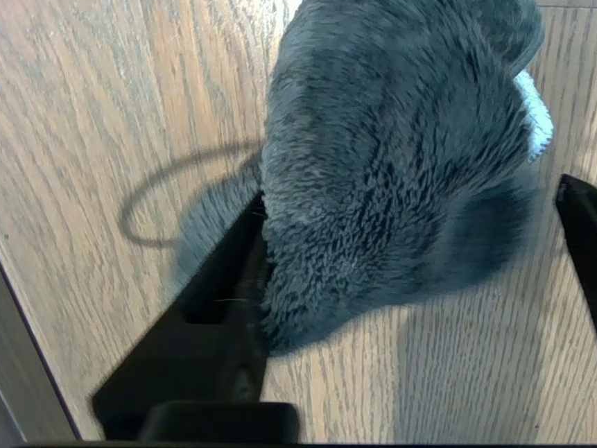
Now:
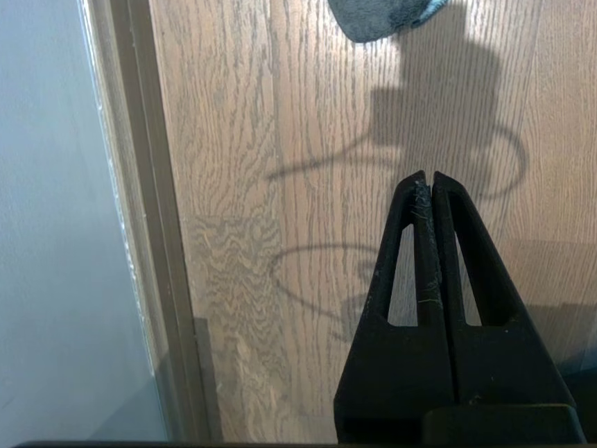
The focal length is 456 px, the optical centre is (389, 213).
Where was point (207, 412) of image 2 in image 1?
out of view
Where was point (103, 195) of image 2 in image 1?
out of view
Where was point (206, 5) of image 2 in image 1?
[73, 191]
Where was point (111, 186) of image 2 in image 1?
out of view
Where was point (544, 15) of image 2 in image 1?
out of view
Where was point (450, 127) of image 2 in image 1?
[494, 348]
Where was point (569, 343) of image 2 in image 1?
out of view
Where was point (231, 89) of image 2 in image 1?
[138, 305]
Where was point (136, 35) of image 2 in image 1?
out of view
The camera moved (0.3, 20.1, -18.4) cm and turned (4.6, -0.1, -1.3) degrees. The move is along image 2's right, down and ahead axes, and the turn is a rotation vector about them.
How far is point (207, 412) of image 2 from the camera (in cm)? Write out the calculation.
Match in image 1: out of view, so can't triangulate
Estimated depth ≈ 64.2 cm
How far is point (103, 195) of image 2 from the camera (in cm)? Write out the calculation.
Match in image 1: out of view, so can't triangulate
Estimated depth ≈ 41.2 cm
